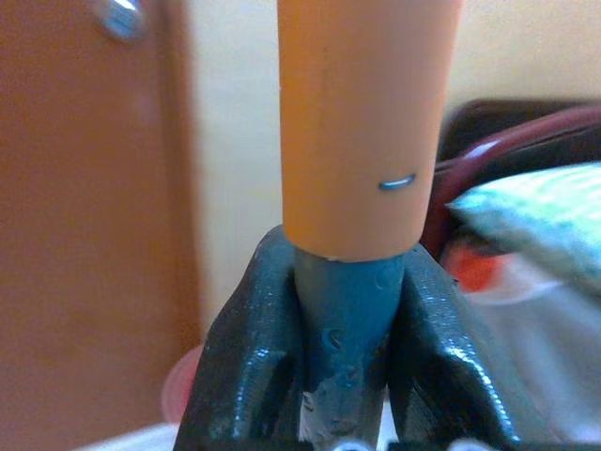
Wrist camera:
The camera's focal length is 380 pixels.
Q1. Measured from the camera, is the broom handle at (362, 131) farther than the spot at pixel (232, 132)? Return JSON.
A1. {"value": false}

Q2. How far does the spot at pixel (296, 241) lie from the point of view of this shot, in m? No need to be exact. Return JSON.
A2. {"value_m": 0.06}

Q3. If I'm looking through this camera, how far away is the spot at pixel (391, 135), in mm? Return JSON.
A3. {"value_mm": 57}

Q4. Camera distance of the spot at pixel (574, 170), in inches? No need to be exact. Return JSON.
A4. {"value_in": 31}

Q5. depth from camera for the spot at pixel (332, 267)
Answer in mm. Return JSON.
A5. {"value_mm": 60}

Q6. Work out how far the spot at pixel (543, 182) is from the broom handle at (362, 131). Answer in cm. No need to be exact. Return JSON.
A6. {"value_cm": 81}

